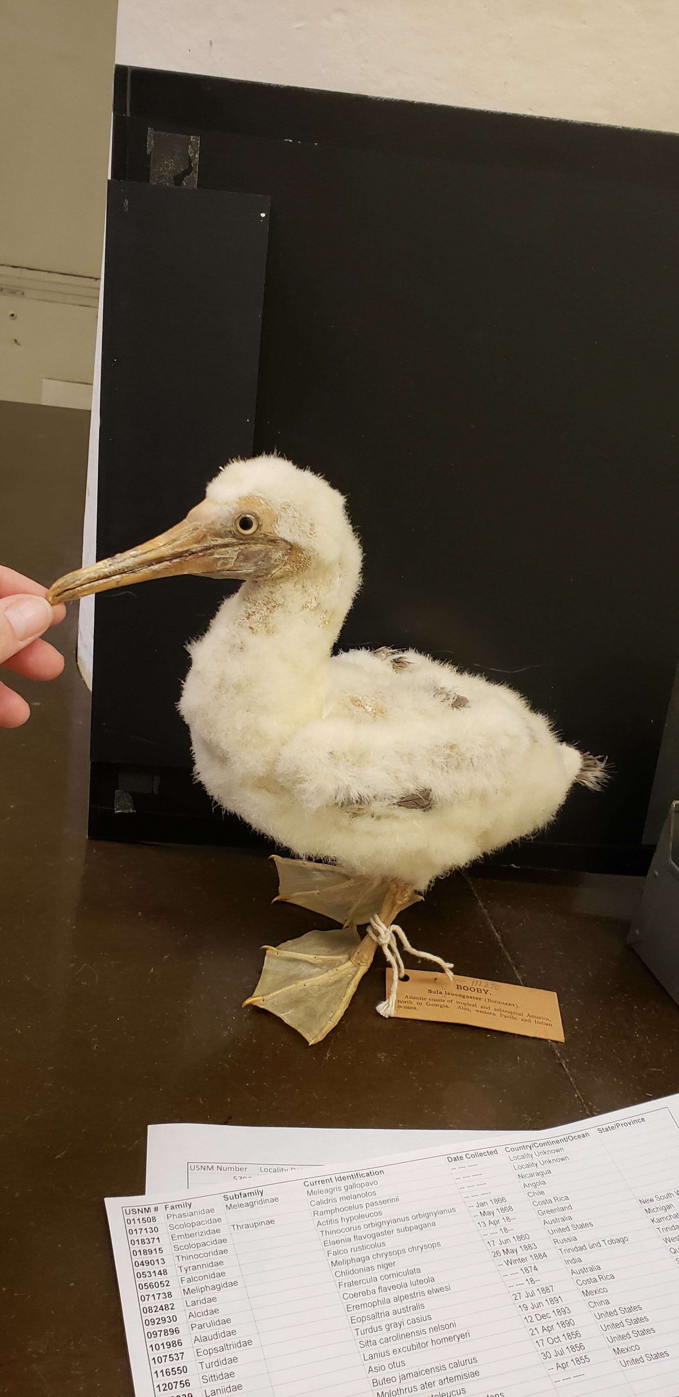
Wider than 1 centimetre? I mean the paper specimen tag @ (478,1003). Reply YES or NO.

YES

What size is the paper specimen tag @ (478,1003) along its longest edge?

7.4 centimetres

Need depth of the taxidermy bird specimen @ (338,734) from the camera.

56.4 centimetres

